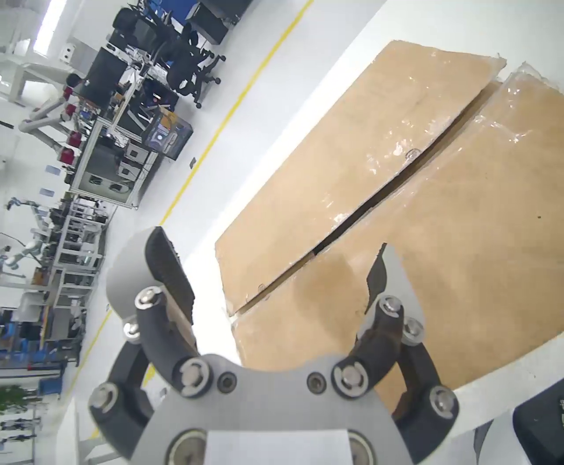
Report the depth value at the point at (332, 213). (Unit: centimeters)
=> It's 18.5 cm away.
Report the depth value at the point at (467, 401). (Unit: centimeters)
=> It's 20.8 cm away.
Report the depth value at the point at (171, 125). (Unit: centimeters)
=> It's 249.7 cm away.
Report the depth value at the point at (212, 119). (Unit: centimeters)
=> It's 229.7 cm away.
